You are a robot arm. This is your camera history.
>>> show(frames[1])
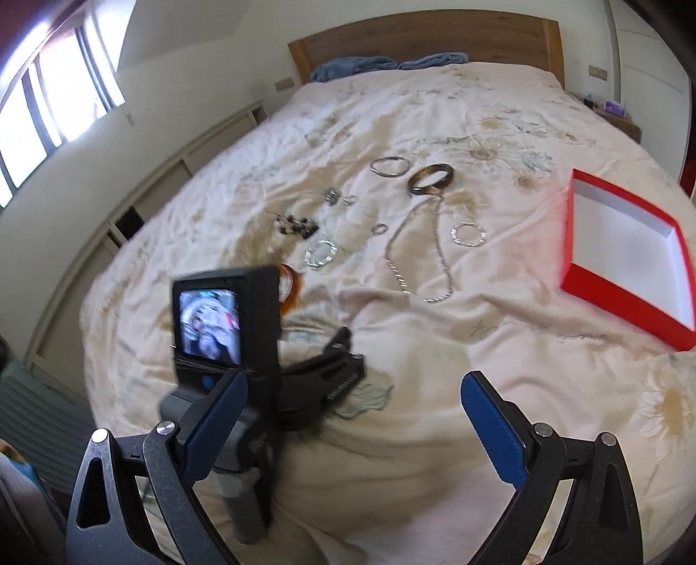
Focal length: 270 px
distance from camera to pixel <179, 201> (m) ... 0.71
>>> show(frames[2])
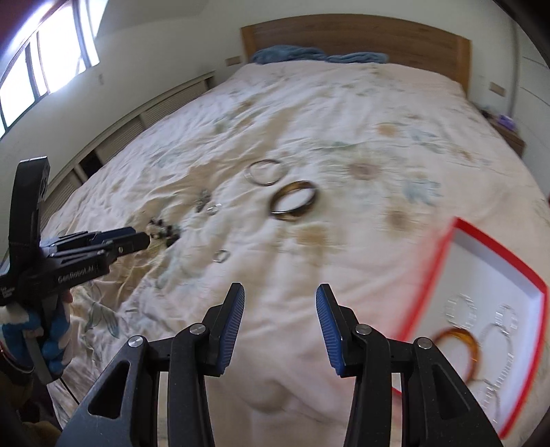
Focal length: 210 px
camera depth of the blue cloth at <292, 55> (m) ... 1.01
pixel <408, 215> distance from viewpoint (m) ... 0.24
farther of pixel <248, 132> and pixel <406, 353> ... pixel <248, 132>
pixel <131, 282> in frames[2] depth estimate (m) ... 0.26
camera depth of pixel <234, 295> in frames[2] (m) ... 0.10
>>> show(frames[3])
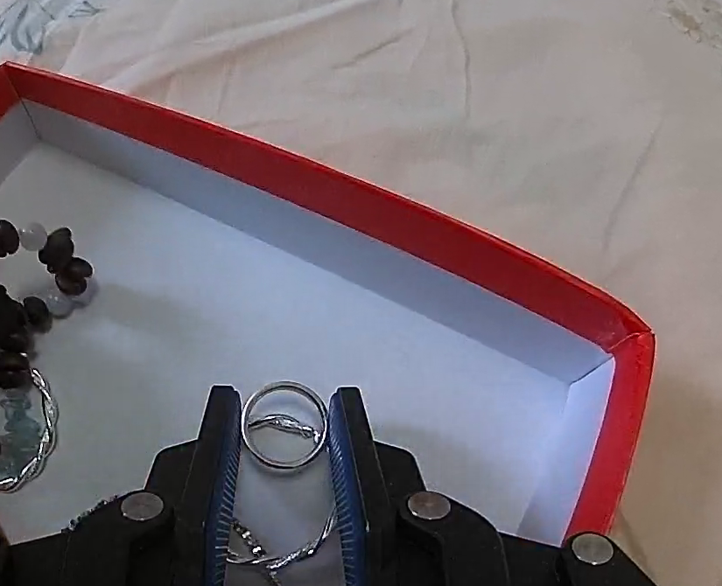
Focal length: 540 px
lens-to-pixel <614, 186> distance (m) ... 0.16
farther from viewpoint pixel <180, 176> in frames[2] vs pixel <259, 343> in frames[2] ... pixel <180, 176> in frames[2]
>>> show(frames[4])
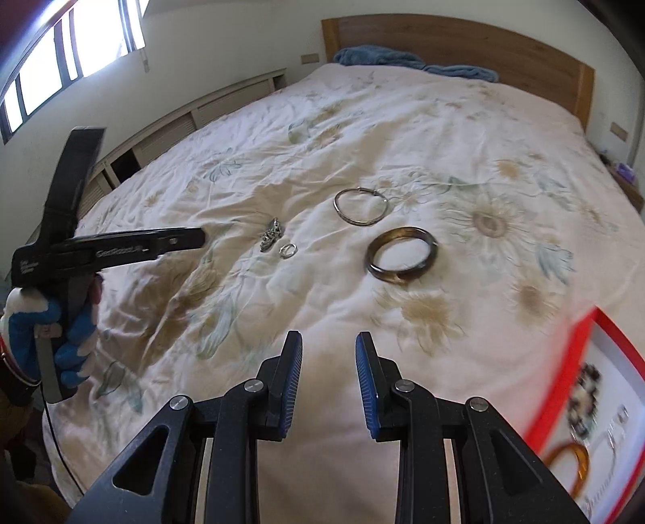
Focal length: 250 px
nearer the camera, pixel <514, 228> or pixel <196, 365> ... pixel <196, 365>
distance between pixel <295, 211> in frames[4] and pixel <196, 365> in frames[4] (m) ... 0.23
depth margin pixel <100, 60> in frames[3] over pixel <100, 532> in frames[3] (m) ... 0.11
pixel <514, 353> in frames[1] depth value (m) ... 0.19
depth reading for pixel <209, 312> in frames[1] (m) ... 0.15
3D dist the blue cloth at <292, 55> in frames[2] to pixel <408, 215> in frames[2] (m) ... 1.38
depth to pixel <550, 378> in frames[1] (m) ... 0.16
